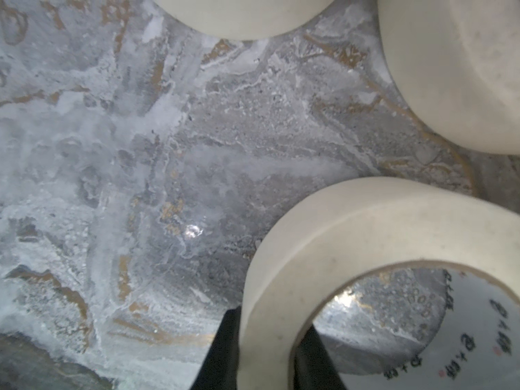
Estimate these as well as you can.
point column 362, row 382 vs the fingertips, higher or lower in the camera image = Lower
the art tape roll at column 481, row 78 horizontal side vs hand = Right
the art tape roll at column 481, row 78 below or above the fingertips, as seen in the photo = Above
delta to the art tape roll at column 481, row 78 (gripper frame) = 5.7 cm right, 8.6 cm up, 0.6 cm forward
